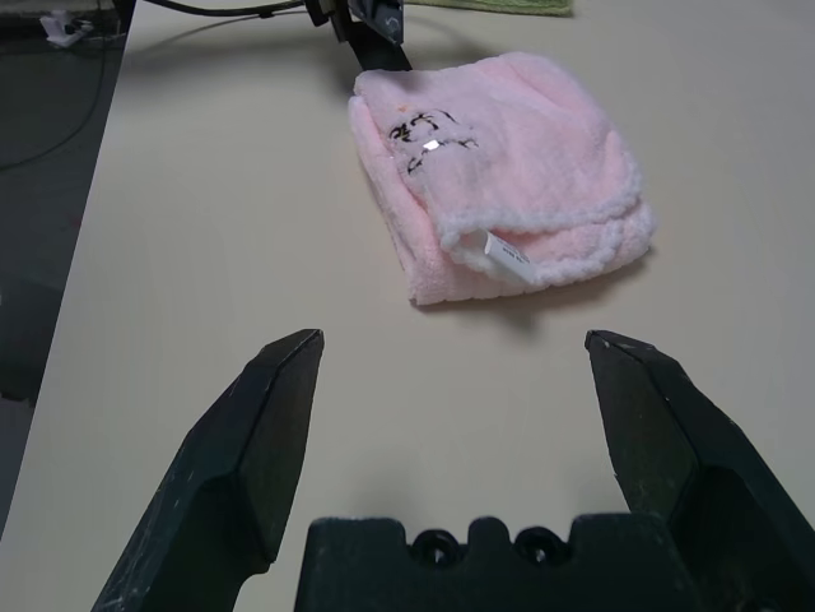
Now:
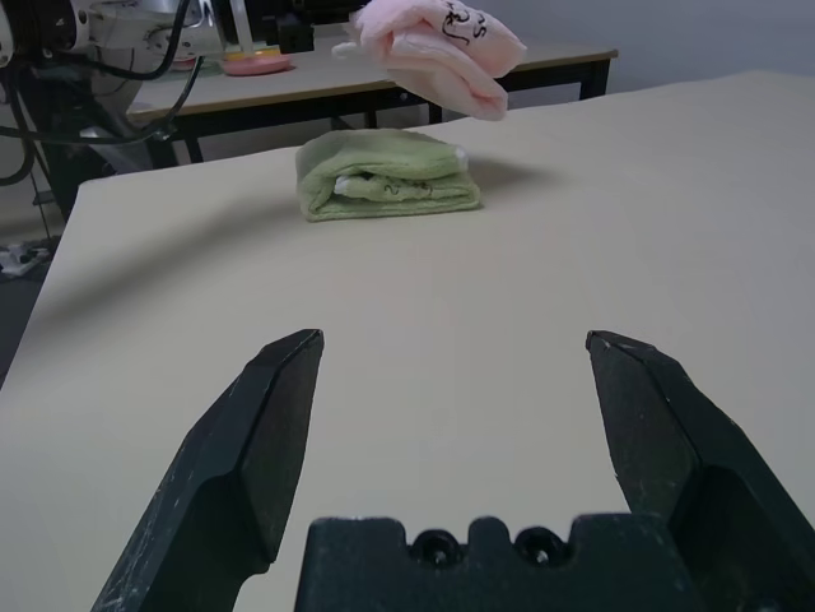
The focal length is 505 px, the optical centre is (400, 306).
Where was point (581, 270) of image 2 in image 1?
[662, 88]
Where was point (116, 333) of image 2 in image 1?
[206, 72]
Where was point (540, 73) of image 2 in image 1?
out of view
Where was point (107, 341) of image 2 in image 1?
[198, 77]
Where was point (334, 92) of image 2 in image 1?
out of view
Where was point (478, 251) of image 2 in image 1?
[561, 54]
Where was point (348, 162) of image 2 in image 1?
out of view
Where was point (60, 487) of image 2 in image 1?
[172, 182]
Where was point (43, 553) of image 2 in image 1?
[166, 223]
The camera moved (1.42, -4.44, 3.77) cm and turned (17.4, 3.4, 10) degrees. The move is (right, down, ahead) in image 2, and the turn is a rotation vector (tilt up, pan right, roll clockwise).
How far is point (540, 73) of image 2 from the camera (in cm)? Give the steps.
Same point in image 1: out of view, so can't triangulate
Depth by eye ~ 124.7 cm
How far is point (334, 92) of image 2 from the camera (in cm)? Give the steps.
Same point in image 1: out of view, so can't triangulate
Depth by eye ~ 115.0 cm
